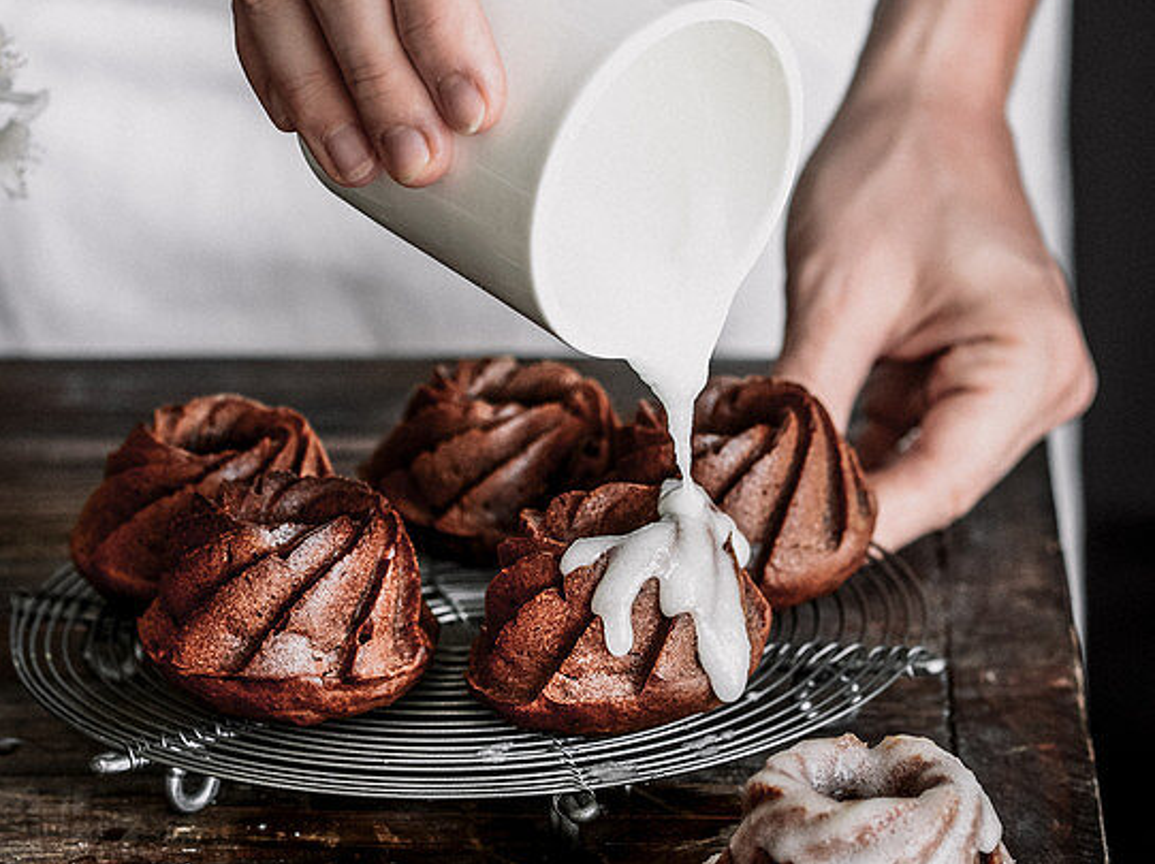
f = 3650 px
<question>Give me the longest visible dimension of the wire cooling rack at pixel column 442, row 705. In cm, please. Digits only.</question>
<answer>21.6</answer>
